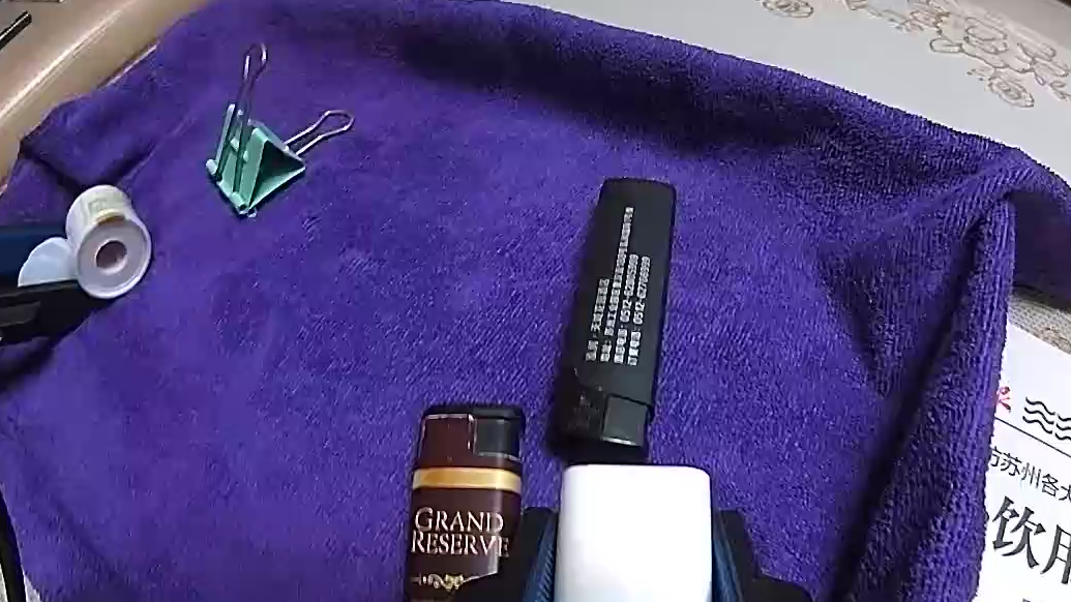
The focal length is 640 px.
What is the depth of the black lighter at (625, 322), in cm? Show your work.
Physical span ≈ 2.1 cm
Edge pixels: (573, 315), (662, 327)
Apparent span = √((662 − 573)² + (327 − 315)²) = 90 px
Distance from the camera = focal length × physical span / apparent span = 640 × 2.1 / 90 = 14.9 cm
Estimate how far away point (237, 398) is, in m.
0.145
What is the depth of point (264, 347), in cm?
15.3
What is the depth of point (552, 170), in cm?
18.6
